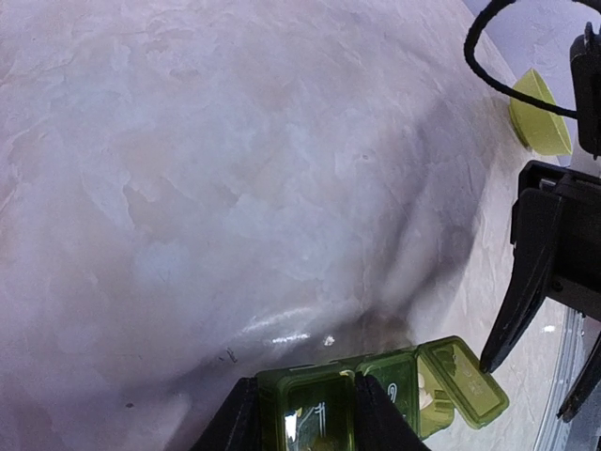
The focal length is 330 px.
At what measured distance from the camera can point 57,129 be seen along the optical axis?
0.09 metres

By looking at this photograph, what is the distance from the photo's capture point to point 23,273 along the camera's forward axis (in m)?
0.07

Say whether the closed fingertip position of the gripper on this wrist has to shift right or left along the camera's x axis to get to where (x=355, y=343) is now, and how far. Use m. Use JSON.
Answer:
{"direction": "right", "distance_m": 0.021}

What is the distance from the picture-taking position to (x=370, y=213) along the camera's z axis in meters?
0.15

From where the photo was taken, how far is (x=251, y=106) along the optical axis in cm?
12.9

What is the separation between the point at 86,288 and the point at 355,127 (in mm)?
137

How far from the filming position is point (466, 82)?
0.876ft

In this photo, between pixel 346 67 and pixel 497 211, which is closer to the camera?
pixel 346 67

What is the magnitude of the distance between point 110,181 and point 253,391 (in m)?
0.08

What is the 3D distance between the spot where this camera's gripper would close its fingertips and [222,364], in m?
0.03

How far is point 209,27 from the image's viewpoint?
0.13 meters

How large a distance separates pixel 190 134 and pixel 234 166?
2.0 cm

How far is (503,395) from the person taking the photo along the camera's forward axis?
0.10m

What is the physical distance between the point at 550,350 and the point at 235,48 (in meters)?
0.37

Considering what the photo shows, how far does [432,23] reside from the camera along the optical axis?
269 mm

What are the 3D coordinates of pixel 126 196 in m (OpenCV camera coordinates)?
(-0.056, -0.009, 0.095)

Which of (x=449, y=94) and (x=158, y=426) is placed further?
(x=449, y=94)

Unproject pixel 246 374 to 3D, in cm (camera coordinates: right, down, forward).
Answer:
(-1.8, 4.9, 10.2)

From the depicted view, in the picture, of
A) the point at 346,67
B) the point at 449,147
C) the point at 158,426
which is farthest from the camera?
the point at 449,147

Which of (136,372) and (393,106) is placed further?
(393,106)

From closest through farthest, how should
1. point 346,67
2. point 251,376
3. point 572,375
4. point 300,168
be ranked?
point 251,376, point 300,168, point 346,67, point 572,375

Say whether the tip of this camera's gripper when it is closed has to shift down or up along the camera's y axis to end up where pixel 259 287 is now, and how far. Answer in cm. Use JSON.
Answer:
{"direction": "up", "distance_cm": 3.0}

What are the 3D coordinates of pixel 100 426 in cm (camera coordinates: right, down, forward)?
(-5.9, 5.9, 7.3)

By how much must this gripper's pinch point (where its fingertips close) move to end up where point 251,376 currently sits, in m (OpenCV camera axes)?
(-0.018, 0.000, 0.009)

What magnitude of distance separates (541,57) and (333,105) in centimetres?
53.5

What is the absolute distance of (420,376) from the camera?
11.1cm
